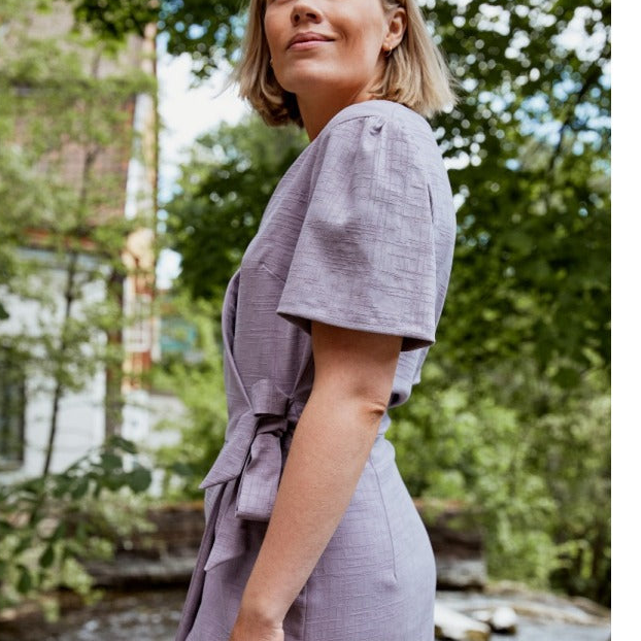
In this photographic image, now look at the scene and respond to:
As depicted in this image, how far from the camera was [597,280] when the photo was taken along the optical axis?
2934mm

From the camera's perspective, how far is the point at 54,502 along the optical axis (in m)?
6.15

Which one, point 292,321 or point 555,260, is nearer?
point 292,321

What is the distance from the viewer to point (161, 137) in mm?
8241

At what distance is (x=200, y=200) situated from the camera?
12.9 ft

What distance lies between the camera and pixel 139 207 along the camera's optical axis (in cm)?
753

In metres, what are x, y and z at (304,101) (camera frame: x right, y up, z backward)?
(-0.02, 0.27, -1.16)

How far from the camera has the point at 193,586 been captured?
42.8 inches

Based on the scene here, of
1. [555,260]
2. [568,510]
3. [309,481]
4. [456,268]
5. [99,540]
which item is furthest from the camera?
[568,510]

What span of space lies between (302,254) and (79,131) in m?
6.74

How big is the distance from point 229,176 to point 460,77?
95 cm

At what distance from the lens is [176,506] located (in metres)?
8.63

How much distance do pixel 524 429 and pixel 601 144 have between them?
614 cm

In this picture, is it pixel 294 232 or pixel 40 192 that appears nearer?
pixel 294 232

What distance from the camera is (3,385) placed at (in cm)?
672

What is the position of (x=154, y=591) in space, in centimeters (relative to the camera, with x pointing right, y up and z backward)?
(-149, -242, -827)

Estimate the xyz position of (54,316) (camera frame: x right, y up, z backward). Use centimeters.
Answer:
(-197, 3, -689)

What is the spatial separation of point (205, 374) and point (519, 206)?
6882mm

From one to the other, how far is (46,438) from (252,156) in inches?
173

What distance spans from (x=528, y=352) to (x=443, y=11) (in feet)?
7.42

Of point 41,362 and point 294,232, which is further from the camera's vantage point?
point 41,362

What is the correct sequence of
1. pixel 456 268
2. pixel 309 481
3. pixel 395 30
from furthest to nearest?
pixel 456 268
pixel 395 30
pixel 309 481

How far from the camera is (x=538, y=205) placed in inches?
144
